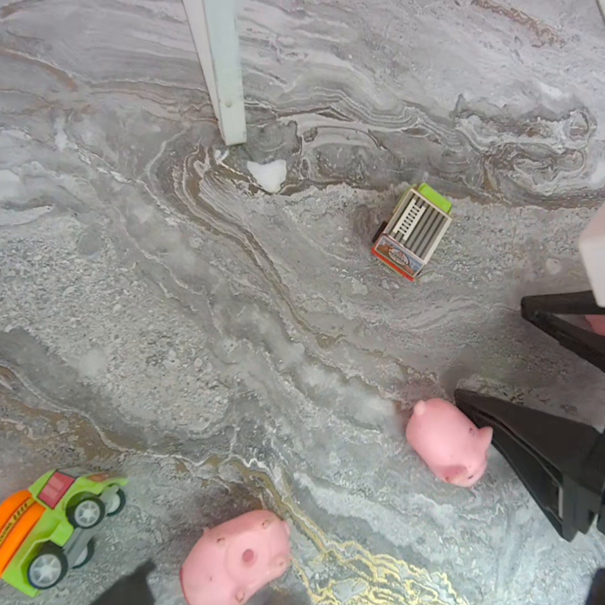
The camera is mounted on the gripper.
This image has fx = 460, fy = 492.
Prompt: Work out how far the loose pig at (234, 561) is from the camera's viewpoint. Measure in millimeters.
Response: 190 millimeters

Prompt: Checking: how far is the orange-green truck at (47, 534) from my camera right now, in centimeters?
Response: 17.7 centimeters

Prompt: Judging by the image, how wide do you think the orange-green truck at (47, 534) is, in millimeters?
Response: 38 millimeters

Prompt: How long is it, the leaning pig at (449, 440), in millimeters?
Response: 44 millimeters

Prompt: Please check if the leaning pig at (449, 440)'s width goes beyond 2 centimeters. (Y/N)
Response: Y

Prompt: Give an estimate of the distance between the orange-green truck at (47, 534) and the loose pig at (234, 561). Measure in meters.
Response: 0.072 meters

